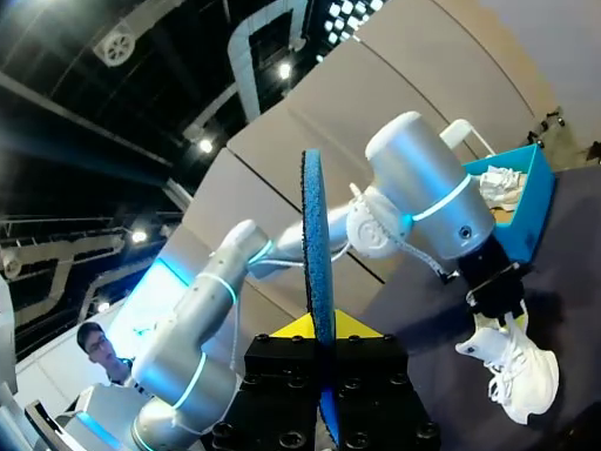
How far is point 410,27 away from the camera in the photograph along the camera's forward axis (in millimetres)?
1428

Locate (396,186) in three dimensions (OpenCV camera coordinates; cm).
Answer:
(11.4, -4.7, 27.8)

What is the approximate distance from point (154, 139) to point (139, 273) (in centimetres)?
327.1

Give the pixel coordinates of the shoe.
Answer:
[517,370]

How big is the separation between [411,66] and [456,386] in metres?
2.165

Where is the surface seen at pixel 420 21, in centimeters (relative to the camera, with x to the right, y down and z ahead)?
(95.8, -173.9, 137.0)

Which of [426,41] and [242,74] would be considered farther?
[242,74]

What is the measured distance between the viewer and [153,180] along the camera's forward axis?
4.861 meters

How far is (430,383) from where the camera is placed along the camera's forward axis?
1.454 feet

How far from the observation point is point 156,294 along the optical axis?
173.7 cm

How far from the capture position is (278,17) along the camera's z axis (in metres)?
3.702

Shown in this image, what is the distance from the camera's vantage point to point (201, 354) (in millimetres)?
355

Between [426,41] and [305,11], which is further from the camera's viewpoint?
[305,11]

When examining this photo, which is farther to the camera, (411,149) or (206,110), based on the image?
(206,110)

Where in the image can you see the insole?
(315, 250)

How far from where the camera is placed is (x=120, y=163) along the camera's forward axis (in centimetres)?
399.9

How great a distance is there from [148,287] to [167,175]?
442.4 cm

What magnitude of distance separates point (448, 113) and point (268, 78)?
4.639m

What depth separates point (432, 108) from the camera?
1.705 m
